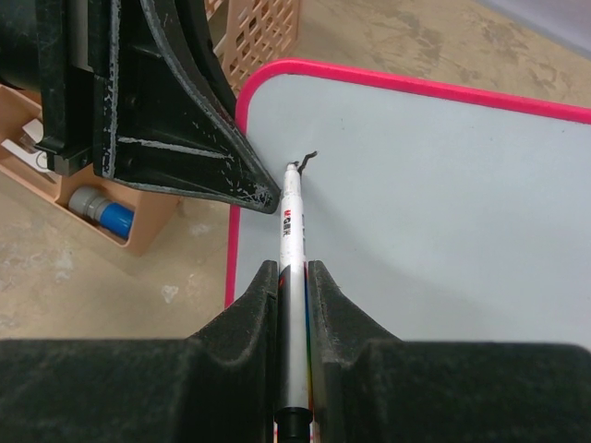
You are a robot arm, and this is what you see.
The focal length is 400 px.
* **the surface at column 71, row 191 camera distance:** 0.380 m
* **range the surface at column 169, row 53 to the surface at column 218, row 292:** 0.276 m
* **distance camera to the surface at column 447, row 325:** 0.251 m
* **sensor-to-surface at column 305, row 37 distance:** 0.495 m
